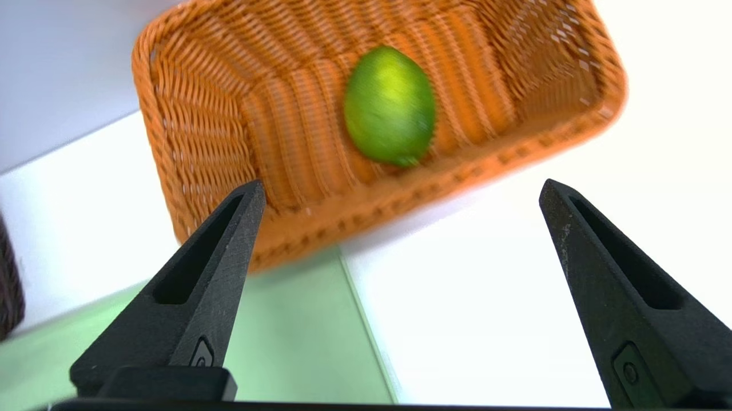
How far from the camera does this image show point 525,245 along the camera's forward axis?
0.294 meters

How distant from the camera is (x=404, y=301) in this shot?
0.303m

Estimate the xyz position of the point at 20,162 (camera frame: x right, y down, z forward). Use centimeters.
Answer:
(-36.0, -4.7, 38.0)

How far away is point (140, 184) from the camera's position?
0.357 metres

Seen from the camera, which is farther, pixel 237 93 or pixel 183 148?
pixel 237 93

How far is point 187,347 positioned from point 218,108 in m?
0.288

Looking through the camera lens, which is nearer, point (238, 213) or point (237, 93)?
point (238, 213)

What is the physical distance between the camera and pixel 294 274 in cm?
31.8

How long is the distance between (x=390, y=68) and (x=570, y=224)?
21.9cm

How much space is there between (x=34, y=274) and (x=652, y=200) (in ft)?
1.833

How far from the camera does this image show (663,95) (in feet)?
0.957

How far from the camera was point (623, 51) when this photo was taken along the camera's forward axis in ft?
0.987

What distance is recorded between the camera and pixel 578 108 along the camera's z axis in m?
0.229

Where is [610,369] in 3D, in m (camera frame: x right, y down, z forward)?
(0.054, 0.036, 0.082)

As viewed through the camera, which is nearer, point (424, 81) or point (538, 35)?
point (538, 35)

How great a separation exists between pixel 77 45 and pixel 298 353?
29.1cm

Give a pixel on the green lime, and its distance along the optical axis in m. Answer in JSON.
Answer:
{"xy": [389, 107], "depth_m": 0.280}

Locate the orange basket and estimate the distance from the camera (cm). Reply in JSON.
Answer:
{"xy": [194, 143], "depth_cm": 28.1}

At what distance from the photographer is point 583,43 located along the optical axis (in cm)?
22.2
